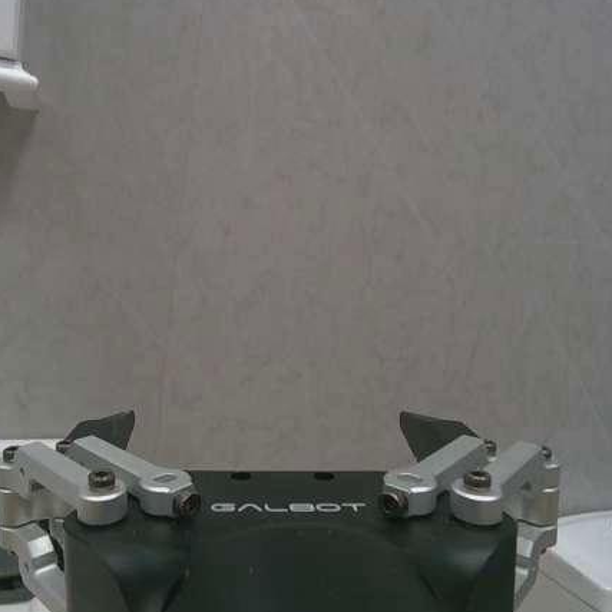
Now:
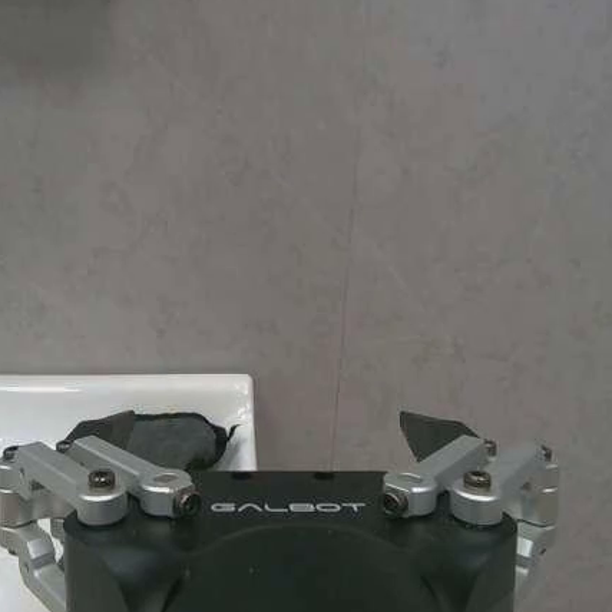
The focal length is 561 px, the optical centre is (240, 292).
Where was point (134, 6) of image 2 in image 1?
[27, 179]
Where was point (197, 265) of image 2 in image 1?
[55, 356]
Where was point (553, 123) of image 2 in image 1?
[296, 275]
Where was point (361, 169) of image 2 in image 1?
[176, 296]
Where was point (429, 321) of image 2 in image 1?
[220, 402]
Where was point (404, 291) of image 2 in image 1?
[204, 380]
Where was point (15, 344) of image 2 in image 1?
out of view
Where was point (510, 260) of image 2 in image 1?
[273, 360]
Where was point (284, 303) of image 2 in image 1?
[118, 386]
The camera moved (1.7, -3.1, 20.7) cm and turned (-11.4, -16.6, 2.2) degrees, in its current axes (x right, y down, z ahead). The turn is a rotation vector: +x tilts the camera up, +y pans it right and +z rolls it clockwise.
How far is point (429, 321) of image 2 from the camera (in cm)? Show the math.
In image 1: (220, 402)
Lens distortion: small
Corrected for the turn = (220, 402) rotated by (11.4, 16.6, -2.2) degrees = (387, 287)
Disparity in x = 387 - 429 = -42 px
Pixels from centre = 387 - 240 = 147 px
Depth = (focal length × move right - pixels from centre × move ahead) / disparity = (561 × 1.7 - 147 × 20.7) / (-42) = (953.7 - 3042.9) / (-42) = -2089.2 / (-42) = 49.7 cm
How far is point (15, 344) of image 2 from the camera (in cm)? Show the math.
In image 1: out of view, so can't triangulate
Depth ≈ 48.0 cm
